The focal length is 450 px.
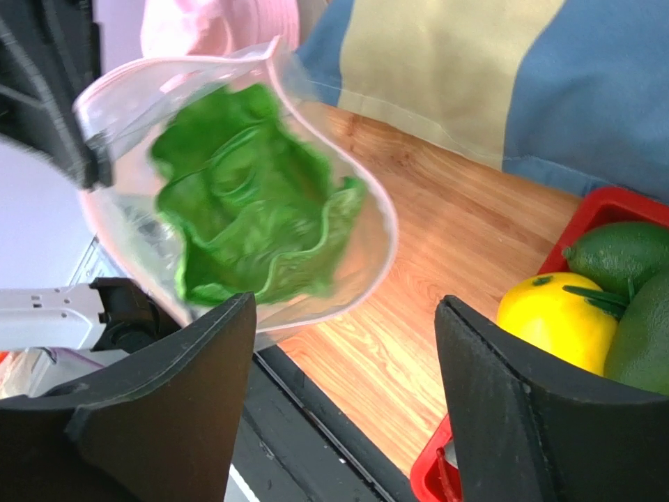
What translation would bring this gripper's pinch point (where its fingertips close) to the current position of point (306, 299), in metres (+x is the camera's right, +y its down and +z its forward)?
(-0.016, 0.006, 0.059)

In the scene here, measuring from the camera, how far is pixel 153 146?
0.185 metres

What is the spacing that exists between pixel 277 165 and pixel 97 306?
42.5 centimetres

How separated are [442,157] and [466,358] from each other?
41.3cm

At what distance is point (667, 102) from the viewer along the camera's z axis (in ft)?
0.841

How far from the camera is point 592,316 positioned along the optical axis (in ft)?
0.888

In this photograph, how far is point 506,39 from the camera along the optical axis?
12.45 inches

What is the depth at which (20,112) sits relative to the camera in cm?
20.6

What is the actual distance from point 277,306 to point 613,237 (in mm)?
240

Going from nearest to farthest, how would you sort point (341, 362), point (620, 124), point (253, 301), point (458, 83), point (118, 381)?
1. point (118, 381)
2. point (253, 301)
3. point (620, 124)
4. point (458, 83)
5. point (341, 362)

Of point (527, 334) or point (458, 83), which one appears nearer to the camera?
point (527, 334)

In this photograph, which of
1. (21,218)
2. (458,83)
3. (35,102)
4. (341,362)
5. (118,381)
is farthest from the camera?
(21,218)

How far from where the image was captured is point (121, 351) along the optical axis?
21.99 inches

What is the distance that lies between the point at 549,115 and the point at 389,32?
163 mm

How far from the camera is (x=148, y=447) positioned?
7.3cm

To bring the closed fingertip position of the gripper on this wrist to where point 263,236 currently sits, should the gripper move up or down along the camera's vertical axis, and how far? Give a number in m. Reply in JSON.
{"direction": "up", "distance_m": 0.023}

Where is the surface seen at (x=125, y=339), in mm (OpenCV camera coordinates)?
(-252, 106, 544)

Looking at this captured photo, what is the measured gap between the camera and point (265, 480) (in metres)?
0.538

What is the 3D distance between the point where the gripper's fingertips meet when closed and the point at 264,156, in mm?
77

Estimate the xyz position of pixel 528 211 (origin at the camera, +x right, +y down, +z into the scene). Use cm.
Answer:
(19.0, -3.8, 43.3)

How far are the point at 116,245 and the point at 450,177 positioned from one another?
36.7 cm

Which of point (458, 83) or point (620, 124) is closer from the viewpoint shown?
point (620, 124)

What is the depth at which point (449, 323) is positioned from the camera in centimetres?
12.6

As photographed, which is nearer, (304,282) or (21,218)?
(304,282)

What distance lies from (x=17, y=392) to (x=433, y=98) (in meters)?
0.895

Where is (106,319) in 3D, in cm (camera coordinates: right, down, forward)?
(-26.3, 7.9, 52.1)

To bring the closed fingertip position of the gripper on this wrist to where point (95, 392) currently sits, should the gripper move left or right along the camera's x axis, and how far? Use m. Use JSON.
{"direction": "left", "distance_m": 0.040}
